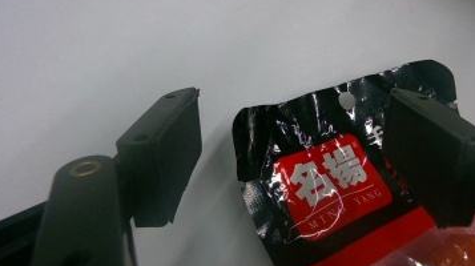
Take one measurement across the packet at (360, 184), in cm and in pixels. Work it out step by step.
Physical span ≈ 7.1 cm
Edges: (334, 86), (381, 258)
Span in the image = √((381 - 334)² + (258 - 86)²) = 178 px
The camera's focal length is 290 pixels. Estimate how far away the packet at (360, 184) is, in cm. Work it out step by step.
Distance = focal length × physical span / span in the image = 290 × 7.1 / 178 = 11.6 cm
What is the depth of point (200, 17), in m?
0.15
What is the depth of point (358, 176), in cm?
11.5
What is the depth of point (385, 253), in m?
0.10
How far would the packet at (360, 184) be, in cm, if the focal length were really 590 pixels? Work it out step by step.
Distance = focal length × physical span / span in the image = 590 × 7.1 / 178 = 23.5 cm
